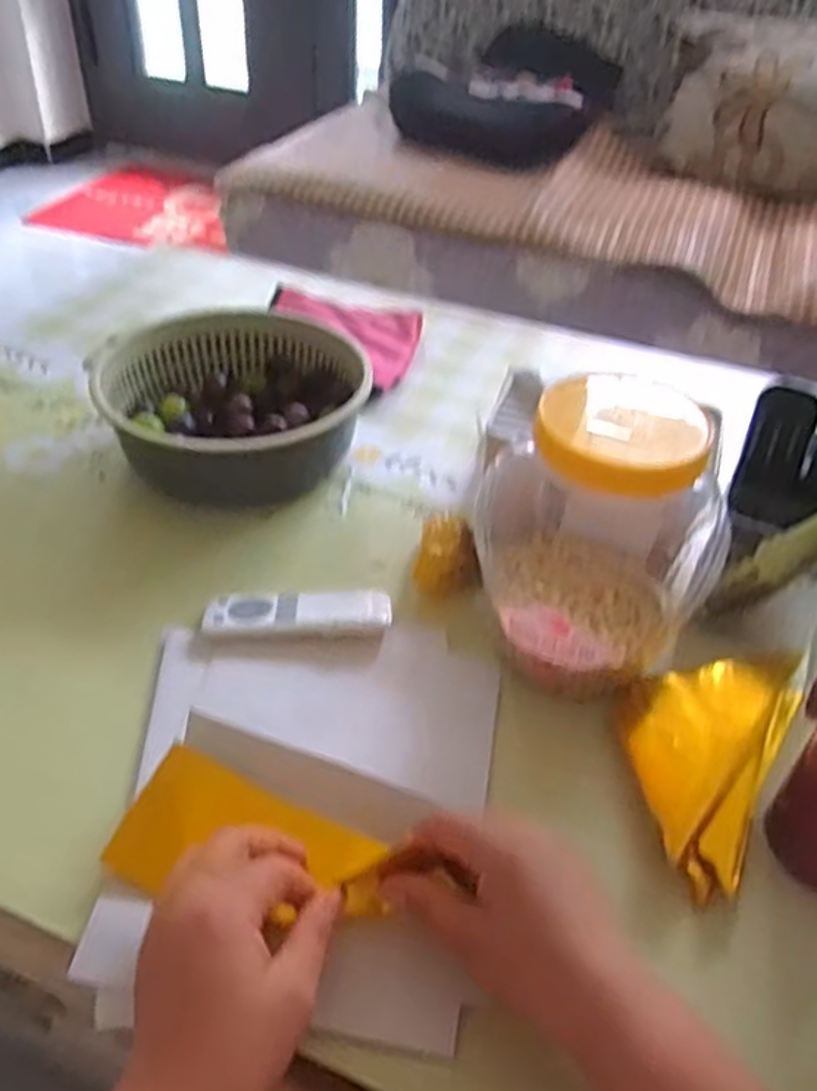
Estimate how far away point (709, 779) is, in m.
0.50
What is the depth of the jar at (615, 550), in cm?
52.7
